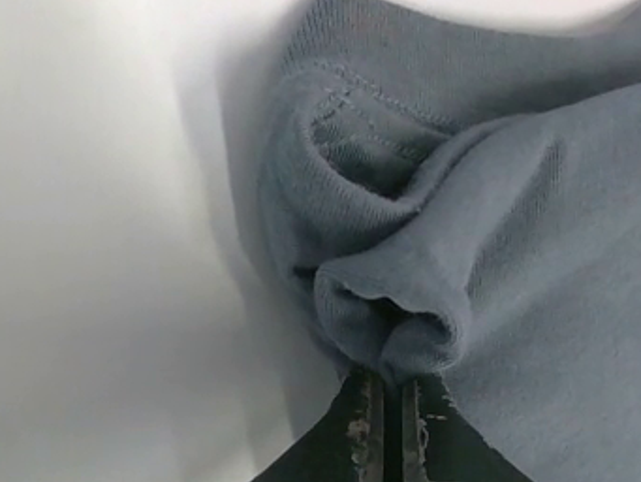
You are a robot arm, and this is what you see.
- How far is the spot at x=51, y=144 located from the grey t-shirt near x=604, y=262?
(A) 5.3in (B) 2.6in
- A
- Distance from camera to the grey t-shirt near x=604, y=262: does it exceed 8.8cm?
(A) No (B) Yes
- B
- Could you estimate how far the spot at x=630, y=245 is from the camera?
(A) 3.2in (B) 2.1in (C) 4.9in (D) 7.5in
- D
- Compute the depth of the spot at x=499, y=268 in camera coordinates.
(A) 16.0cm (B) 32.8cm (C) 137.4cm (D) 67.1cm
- A
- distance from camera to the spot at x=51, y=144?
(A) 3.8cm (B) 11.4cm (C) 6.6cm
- B
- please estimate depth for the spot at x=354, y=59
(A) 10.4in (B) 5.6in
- B
